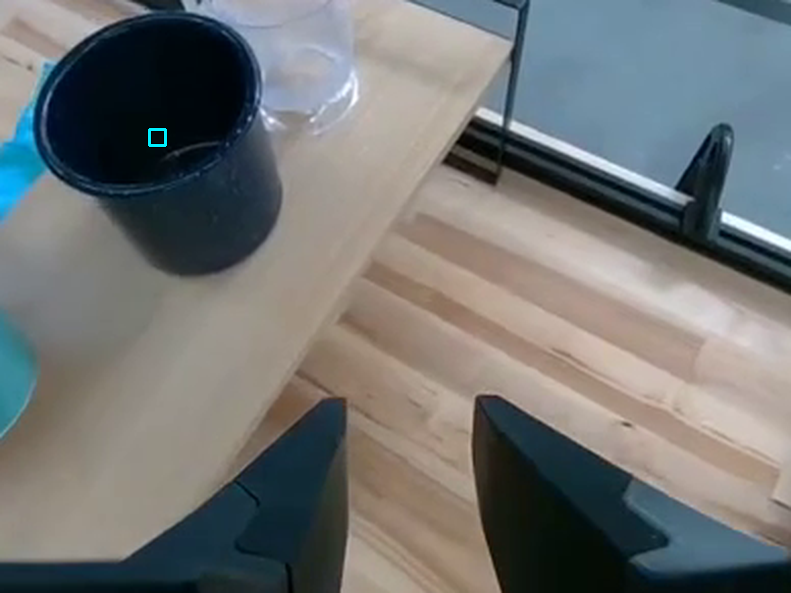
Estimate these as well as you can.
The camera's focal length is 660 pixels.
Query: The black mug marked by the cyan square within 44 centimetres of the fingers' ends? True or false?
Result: true
